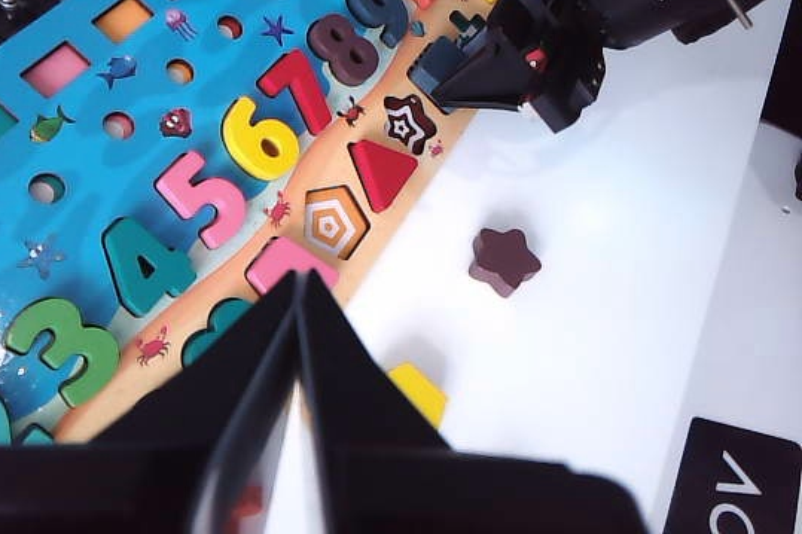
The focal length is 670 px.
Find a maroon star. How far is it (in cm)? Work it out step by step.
Position in the image: (506, 262)
Edge pixels: (479, 234), (520, 281)
Size in pixels = √((520 - 479)² + (281 - 234)²) = 62 px
Physical size ≈ 2.9 cm
Depth = focal length · physical size / size in pixels = 670 · 2.9 / 62 = 31.3 cm
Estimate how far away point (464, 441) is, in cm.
29.6
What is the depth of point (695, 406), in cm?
35.7
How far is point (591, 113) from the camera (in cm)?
40.0
